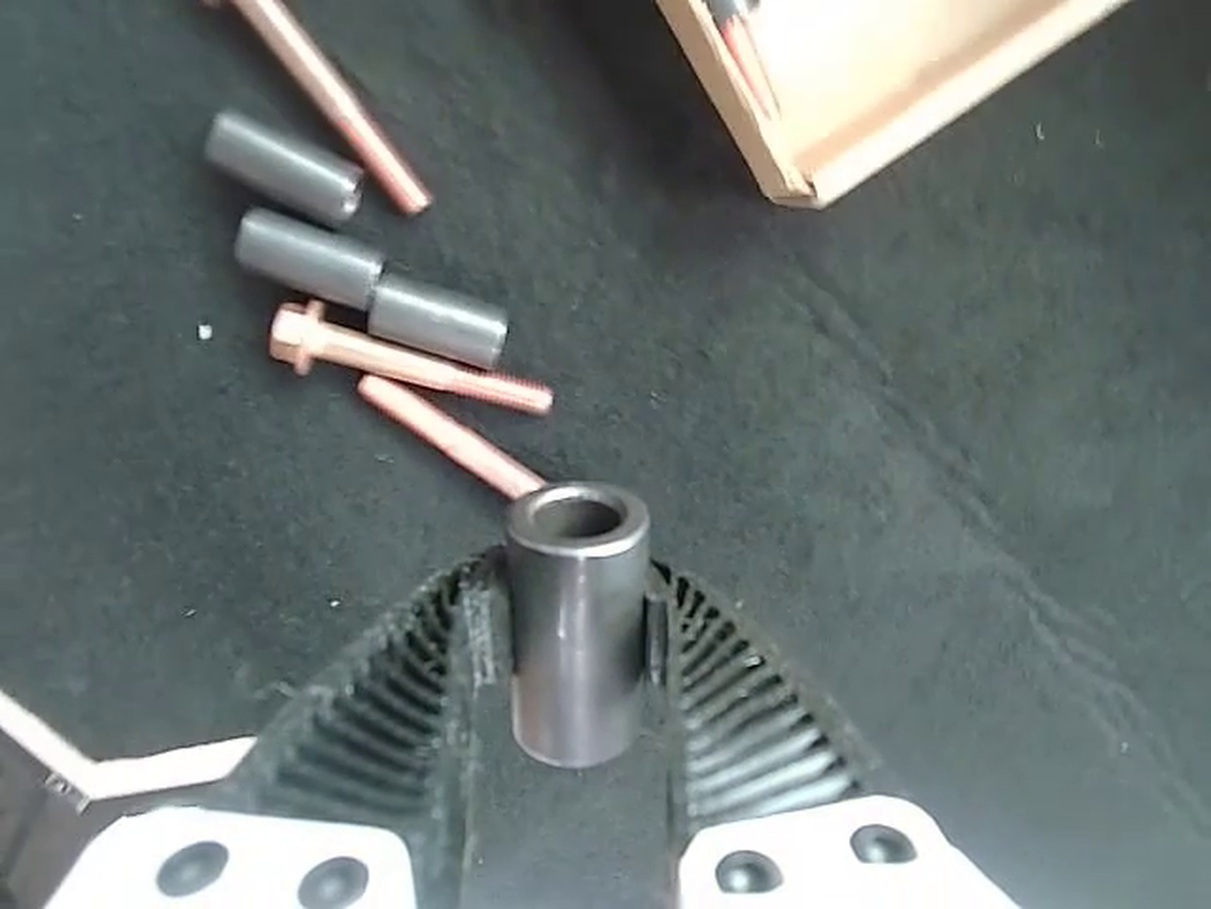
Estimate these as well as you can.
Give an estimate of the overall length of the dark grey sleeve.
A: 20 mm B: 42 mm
B: 42 mm
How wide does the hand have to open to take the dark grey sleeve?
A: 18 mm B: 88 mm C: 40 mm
A: 18 mm
